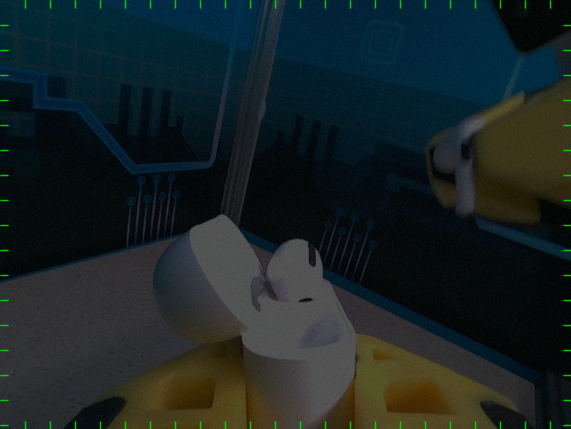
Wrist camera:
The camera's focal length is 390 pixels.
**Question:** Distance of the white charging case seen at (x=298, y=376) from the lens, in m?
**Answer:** ~0.062m

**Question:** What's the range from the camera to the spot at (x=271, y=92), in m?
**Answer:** ~0.873m

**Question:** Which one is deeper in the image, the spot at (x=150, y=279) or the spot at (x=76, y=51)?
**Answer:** The spot at (x=150, y=279)

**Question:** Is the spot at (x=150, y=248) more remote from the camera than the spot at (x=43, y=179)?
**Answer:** Yep

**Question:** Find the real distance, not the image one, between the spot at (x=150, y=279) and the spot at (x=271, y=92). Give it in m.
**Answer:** ~0.485m

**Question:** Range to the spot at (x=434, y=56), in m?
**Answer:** ~0.682m

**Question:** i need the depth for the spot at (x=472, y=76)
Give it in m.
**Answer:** ~0.655m

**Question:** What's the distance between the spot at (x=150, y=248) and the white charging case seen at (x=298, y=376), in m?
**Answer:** ~0.745m

